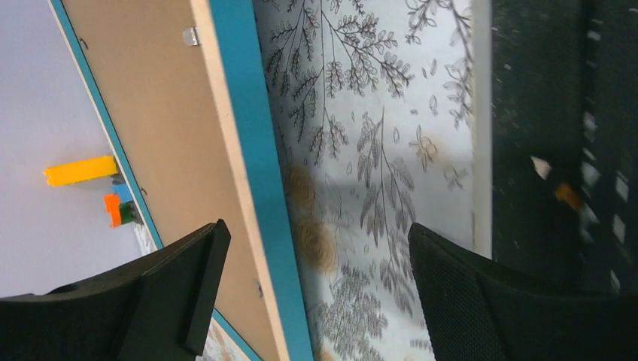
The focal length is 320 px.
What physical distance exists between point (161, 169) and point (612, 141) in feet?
1.095

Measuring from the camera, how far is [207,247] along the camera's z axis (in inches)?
4.79

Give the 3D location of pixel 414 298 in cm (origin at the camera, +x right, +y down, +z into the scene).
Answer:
(5.0, 6.1, 17.1)

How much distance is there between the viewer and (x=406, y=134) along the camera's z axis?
0.148 metres

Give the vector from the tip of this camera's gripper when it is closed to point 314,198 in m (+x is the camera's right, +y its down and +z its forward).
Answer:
(-0.002, -0.009, 0.060)

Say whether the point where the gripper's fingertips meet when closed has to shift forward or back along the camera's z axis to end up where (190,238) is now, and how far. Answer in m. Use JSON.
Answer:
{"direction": "back", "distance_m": 0.031}

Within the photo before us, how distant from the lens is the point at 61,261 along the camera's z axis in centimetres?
60.3

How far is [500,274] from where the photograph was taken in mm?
85

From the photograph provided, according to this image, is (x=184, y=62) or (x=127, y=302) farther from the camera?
(x=184, y=62)

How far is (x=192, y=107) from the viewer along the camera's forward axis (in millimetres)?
216

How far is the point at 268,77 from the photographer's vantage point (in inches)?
8.26

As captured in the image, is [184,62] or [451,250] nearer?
[451,250]

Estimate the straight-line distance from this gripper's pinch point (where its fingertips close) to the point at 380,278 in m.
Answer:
0.063

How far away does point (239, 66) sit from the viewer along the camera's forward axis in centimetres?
13.8

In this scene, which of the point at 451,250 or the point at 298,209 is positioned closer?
the point at 451,250

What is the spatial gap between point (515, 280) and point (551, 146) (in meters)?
0.058

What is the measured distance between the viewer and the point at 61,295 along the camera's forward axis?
0.060m

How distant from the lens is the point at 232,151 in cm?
15.3

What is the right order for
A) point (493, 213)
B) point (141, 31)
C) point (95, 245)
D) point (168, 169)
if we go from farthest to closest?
point (95, 245)
point (168, 169)
point (141, 31)
point (493, 213)

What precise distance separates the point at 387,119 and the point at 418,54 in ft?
0.105

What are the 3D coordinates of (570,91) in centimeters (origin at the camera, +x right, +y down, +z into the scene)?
(7.9, -2.9, 10.2)

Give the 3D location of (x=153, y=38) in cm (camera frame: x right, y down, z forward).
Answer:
(-11.7, -10.2, 22.4)

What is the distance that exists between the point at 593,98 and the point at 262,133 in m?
0.125

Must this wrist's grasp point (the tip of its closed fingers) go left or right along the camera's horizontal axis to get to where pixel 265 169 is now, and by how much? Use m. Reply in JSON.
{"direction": "left", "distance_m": 0.026}

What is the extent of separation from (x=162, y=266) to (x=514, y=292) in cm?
8.7

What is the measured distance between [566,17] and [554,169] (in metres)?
0.048

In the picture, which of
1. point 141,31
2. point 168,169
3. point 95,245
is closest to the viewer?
point 141,31
